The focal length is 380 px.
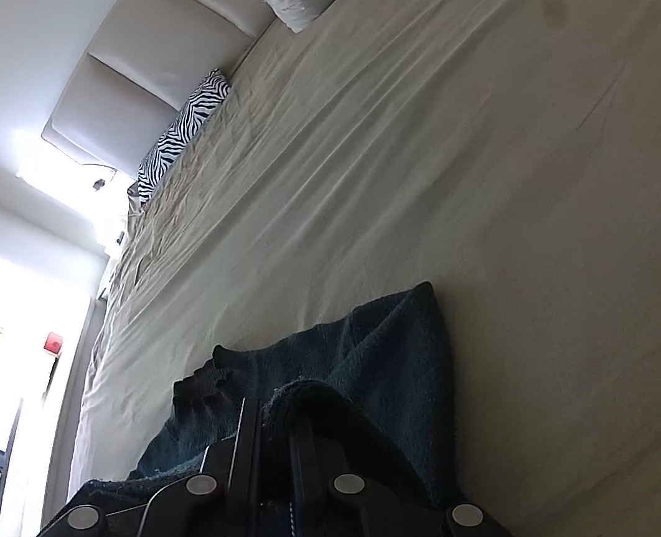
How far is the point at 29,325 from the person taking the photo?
2.191 metres

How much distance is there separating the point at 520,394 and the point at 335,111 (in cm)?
43.0

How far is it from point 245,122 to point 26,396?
2.778 metres

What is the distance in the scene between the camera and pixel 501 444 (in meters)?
0.181

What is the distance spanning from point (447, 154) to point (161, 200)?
110.6 centimetres

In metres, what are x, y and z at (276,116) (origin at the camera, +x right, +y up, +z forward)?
(-0.097, 0.298, 0.702)

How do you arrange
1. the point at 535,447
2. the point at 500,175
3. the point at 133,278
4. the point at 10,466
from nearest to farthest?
the point at 535,447
the point at 500,175
the point at 133,278
the point at 10,466

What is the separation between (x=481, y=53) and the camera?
319 millimetres

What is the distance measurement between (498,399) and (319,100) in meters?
0.507

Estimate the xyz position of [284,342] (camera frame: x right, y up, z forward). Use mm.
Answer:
(-43, -69, 353)

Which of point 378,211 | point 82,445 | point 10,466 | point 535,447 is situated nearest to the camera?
point 535,447

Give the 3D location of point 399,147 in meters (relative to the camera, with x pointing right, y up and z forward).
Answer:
(0.068, 0.117, 0.357)

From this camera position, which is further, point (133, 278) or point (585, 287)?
point (133, 278)

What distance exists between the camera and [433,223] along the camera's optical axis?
0.295 meters

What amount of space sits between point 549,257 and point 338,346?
175 millimetres

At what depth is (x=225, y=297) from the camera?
0.492 meters

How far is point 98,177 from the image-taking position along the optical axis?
1.862 meters

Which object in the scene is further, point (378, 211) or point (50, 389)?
point (50, 389)

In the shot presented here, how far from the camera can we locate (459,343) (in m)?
0.233

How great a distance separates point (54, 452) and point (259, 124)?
5.454ft

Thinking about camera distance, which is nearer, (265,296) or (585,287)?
(585,287)

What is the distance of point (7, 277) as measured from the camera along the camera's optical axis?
187.9cm

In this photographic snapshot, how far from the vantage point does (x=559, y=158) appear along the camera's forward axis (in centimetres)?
22.7
